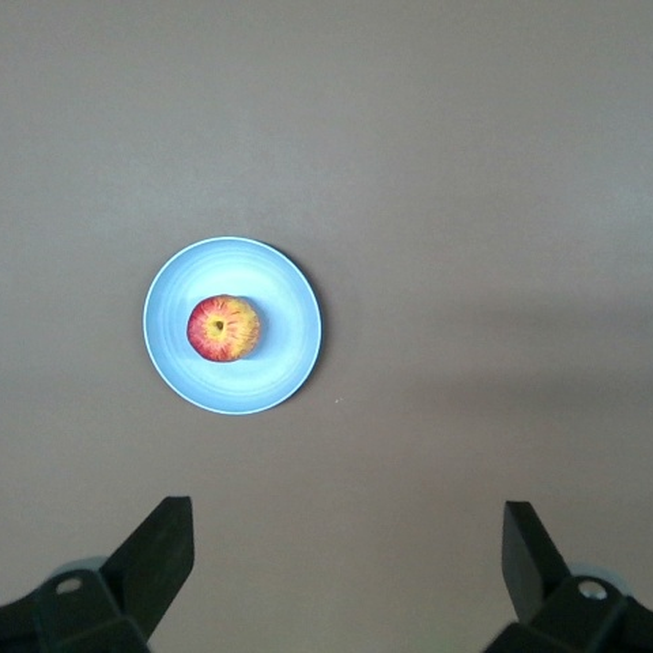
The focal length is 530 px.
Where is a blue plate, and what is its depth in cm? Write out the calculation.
Location: (219, 265)
Edges: (143, 325), (320, 325)
Apparent span = 320 - 143 = 177 px
True span ≈ 19.8 cm
Distance = focal length · true span / apparent span = 530 · 19.8 / 177 = 59.3 cm
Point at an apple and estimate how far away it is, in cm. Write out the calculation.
Location: (222, 323)
Edges: (188, 327), (260, 327)
Apparent span = 260 - 188 = 72 px
True span ≈ 7.4 cm
Distance = focal length · true span / apparent span = 530 · 7.4 / 72 = 54.5 cm
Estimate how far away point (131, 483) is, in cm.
64.0
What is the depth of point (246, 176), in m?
0.583
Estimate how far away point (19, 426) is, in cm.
63.2
